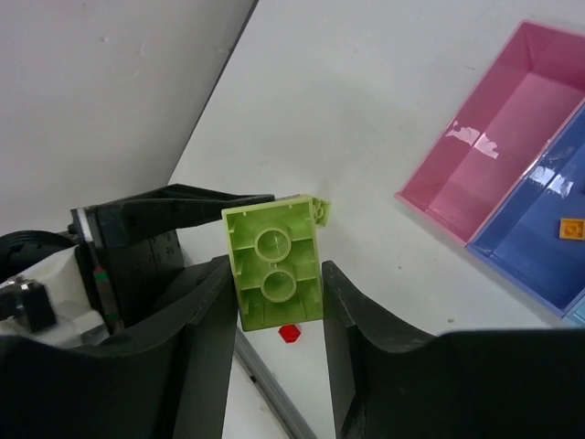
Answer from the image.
What's the span of the lime-green two-stud plastic brick @ [271, 235] along its longest direction in cm? 4.7
Could you tell me the width of the lime-green two-stud plastic brick @ [271, 235] in cm? 3.1
